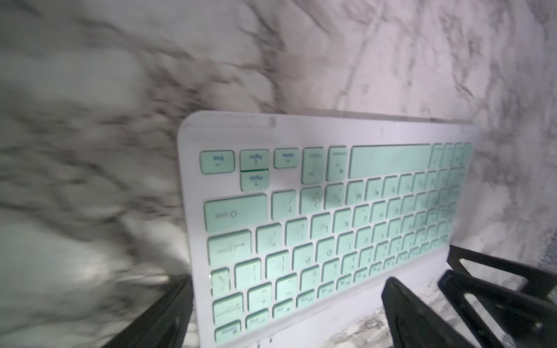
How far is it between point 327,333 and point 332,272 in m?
0.059

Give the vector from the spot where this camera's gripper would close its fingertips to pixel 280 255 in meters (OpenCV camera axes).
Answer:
(-0.003, -0.008, 0.017)

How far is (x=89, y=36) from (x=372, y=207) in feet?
0.518

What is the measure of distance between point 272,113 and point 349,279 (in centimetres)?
12.5

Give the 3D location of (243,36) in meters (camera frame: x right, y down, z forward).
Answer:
(-0.017, -0.055, 0.081)

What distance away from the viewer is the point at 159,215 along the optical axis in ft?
0.272

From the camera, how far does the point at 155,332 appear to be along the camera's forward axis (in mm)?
72

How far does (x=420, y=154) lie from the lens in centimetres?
14.9

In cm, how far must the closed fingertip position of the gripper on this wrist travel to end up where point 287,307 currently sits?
4.1

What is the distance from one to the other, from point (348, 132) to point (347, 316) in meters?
0.142

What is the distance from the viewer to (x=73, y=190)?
69 millimetres

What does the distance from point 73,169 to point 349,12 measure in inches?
5.28

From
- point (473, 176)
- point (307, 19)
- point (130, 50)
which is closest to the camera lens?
point (130, 50)

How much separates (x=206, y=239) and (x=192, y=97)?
0.193 feet

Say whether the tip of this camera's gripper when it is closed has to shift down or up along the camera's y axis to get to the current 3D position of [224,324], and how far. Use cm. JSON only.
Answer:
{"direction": "down", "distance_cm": 2.5}

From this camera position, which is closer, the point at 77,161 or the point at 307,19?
the point at 77,161

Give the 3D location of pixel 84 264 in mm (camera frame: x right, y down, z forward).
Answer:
(-78, 31, 75)

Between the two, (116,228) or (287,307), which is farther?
(287,307)

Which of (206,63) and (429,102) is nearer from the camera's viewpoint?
(206,63)

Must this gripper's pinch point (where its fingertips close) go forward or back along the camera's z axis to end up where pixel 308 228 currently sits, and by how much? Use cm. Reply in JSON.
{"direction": "forward", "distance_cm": 2.1}

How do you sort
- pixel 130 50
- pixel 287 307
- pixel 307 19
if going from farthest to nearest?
pixel 287 307 > pixel 307 19 > pixel 130 50

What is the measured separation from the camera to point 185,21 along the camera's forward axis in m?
0.072

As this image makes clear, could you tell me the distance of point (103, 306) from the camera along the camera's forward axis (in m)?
0.082

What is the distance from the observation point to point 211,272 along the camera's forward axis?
0.315 feet

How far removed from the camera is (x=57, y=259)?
0.071 metres

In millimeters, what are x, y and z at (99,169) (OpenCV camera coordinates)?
(-67, -3, 71)

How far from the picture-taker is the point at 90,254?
75 millimetres
